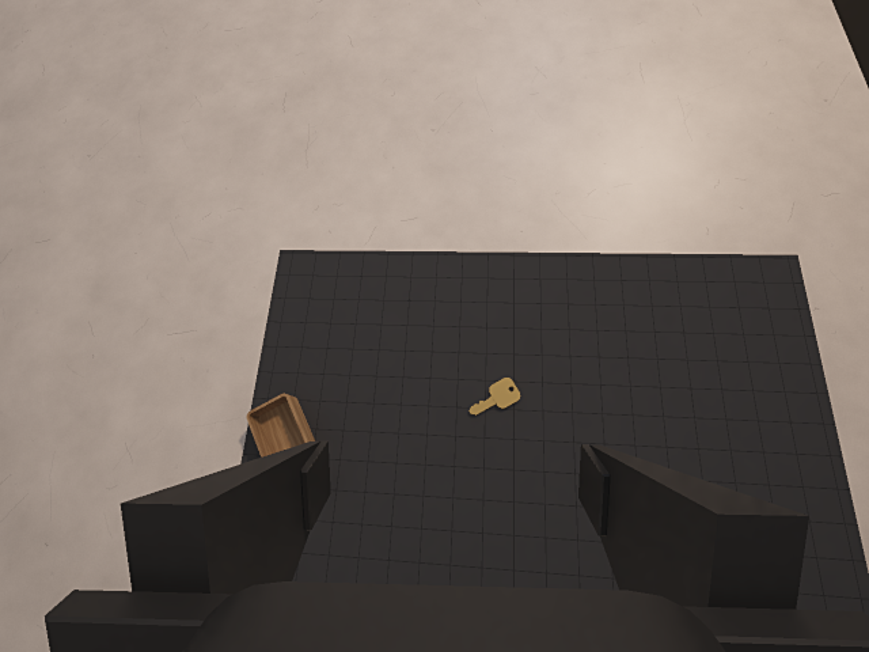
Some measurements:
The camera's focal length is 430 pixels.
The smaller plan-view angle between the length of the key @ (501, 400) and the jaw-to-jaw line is 29°.
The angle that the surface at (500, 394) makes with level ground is 1°.
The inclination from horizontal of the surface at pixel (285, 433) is 0°.
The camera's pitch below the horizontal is 71°.
